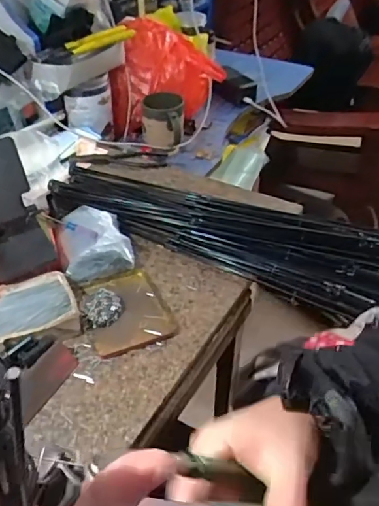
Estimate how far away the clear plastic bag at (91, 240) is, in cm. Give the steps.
Edge pixels: (83, 205), (103, 278)
True size ≈ 10.2 cm
Size in pixels = sqrt((103 - 83)^2 + (278 - 205)^2) = 76 px
Focal length ≈ 490 px
Distance from the camera = focal length * true size / size in pixels = 490 * 10.2 / 76 = 65.8 cm
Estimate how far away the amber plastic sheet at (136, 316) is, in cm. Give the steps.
Edge pixels: (90, 338), (171, 311)
True size ≈ 10.6 cm
Size in pixels = sqrt((171 - 90)^2 + (338 - 311)^2) = 85 px
Distance from the camera = focal length * true size / size in pixels = 490 * 10.6 / 85 = 61.1 cm
